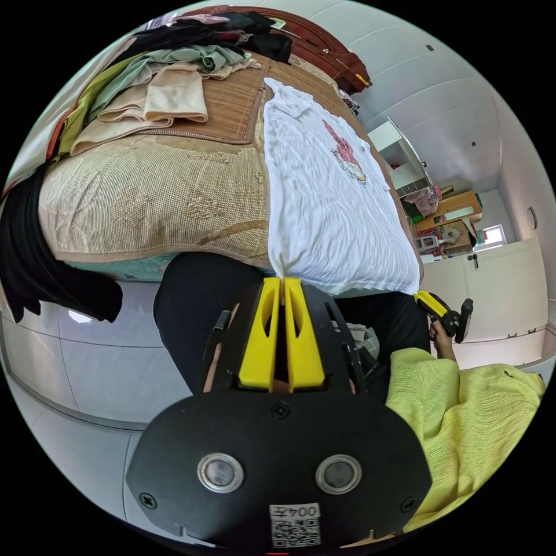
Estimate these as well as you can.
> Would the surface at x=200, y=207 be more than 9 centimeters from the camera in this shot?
Yes
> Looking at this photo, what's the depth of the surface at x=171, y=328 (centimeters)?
14.6 centimeters
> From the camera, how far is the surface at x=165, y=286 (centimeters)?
15.9 centimeters
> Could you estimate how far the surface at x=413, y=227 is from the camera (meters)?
3.034 meters
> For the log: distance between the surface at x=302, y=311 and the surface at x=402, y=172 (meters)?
3.080 meters
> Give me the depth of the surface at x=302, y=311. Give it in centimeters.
9.1 centimeters
